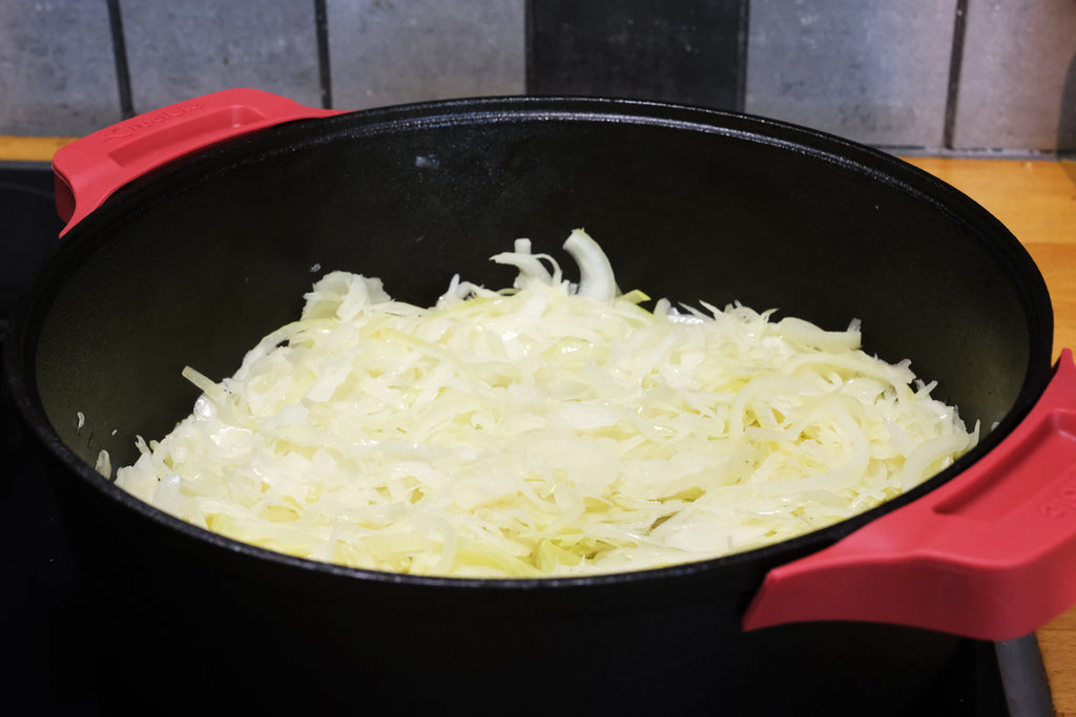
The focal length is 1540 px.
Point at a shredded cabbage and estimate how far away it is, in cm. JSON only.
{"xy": [538, 430], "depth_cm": 44.7}
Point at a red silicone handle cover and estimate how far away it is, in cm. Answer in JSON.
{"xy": [161, 142], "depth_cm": 48.1}
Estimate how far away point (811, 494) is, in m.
0.408
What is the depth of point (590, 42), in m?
0.589
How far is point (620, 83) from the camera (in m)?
0.596
